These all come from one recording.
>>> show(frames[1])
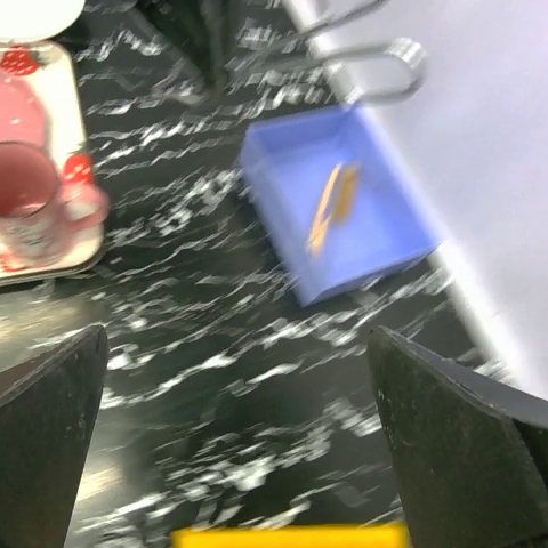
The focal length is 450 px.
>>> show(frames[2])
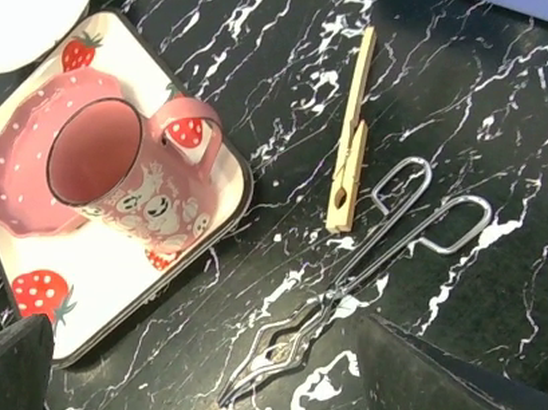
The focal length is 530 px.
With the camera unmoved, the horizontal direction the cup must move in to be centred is right.
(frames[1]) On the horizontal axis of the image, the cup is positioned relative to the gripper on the left.
